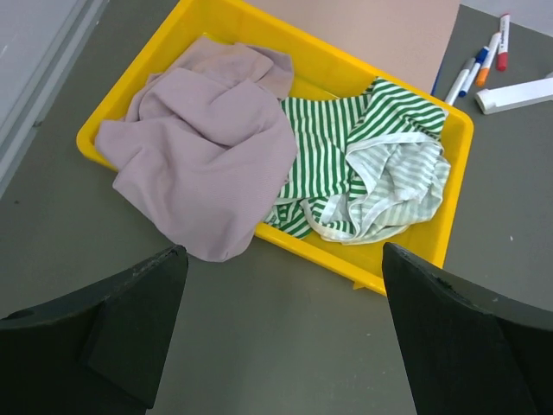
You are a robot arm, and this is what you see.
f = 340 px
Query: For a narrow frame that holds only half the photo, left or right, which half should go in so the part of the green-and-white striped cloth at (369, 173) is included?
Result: Right.
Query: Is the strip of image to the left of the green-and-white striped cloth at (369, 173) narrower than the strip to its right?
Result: No.
